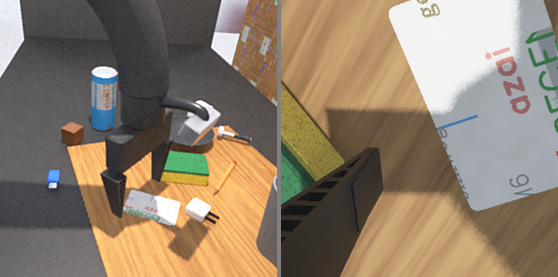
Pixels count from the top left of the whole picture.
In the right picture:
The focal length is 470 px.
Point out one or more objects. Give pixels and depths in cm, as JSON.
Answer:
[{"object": "card", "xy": [496, 86], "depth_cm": 17.2}]

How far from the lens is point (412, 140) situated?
0.189 metres

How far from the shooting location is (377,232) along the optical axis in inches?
8.16

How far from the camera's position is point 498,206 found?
0.626ft

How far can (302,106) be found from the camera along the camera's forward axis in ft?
0.635
